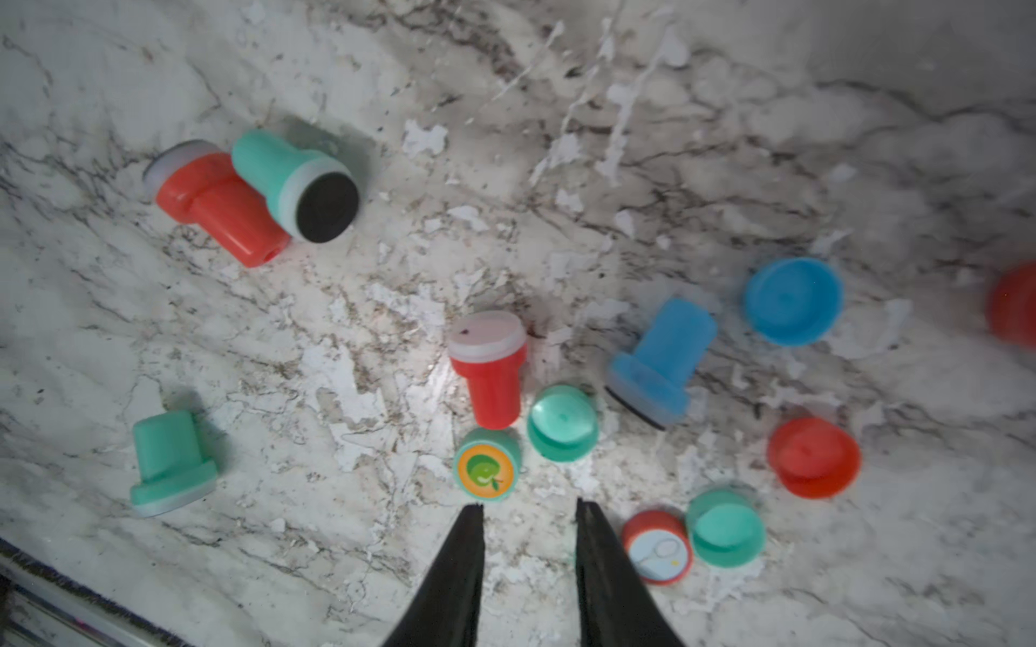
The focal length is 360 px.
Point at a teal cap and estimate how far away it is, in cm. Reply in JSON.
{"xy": [724, 524], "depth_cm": 13.7}
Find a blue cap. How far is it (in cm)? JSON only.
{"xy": [793, 295], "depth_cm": 11.8}
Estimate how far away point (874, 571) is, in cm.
14.0
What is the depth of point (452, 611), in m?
0.065
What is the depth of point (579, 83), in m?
0.114
